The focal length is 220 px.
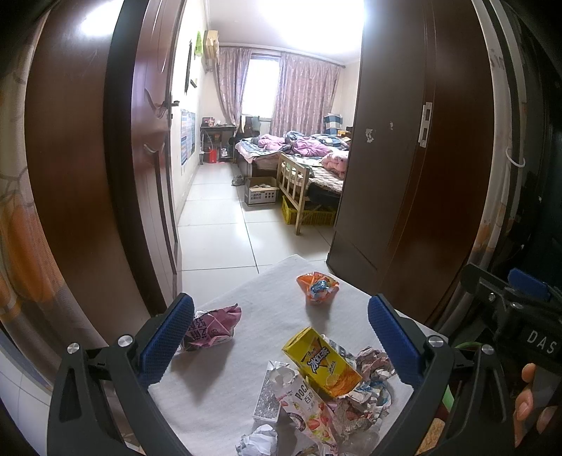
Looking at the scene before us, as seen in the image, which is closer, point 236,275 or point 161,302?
point 161,302

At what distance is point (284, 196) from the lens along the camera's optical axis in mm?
2072

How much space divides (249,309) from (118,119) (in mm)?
533

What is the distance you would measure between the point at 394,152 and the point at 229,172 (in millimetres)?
3003

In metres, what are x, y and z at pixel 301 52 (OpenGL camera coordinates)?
(0.464, 3.869, -3.312)

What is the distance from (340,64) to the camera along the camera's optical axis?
3604 millimetres

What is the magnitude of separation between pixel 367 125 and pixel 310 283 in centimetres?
81.8

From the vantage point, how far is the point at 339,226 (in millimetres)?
1251

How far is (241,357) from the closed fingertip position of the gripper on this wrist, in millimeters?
322

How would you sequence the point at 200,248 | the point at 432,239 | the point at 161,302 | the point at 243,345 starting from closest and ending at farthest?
the point at 243,345
the point at 432,239
the point at 161,302
the point at 200,248

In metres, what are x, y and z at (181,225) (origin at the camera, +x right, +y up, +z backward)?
(-0.860, 0.091, -1.764)

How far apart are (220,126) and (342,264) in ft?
12.82

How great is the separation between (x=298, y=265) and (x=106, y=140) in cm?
61.3

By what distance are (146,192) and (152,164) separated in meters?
0.16

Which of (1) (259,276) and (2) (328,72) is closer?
(1) (259,276)

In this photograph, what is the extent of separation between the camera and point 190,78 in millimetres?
1864

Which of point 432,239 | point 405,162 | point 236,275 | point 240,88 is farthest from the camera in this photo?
point 240,88

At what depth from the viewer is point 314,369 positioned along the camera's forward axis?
10.92 inches

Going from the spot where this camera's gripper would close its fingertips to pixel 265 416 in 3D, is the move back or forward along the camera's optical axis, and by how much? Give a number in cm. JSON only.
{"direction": "forward", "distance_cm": 13.5}

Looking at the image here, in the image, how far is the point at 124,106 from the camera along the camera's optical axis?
31.2 centimetres

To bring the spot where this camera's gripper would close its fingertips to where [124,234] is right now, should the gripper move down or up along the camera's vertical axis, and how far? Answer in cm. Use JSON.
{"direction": "up", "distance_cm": 3.8}

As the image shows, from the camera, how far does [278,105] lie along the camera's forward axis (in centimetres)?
401.7

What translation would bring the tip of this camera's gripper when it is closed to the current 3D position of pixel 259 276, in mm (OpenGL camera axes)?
(-56, -79, -459)

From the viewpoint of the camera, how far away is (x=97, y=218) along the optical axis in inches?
12.18

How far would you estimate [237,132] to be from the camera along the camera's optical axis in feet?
13.51

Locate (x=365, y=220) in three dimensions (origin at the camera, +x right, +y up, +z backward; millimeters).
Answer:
(421, 71, -996)

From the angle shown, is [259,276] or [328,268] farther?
[328,268]
